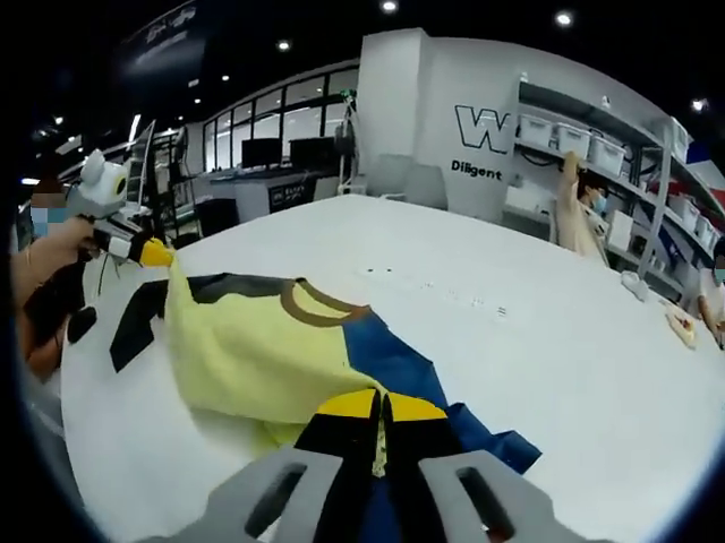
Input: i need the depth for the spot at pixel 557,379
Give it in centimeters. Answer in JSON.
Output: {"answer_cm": 21.3}
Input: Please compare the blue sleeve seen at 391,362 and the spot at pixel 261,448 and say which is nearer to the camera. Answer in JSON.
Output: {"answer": "spot at pixel 261,448"}
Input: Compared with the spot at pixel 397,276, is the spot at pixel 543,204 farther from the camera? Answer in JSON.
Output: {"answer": true}
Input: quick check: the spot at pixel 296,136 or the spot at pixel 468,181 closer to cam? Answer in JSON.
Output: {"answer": "spot at pixel 468,181"}
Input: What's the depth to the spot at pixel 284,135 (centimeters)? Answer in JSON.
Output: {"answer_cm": 336.0}
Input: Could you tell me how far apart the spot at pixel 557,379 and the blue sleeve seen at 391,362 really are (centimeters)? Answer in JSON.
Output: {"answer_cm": 21.2}
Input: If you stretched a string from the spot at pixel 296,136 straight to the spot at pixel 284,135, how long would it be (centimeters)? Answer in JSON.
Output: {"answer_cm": 28.9}
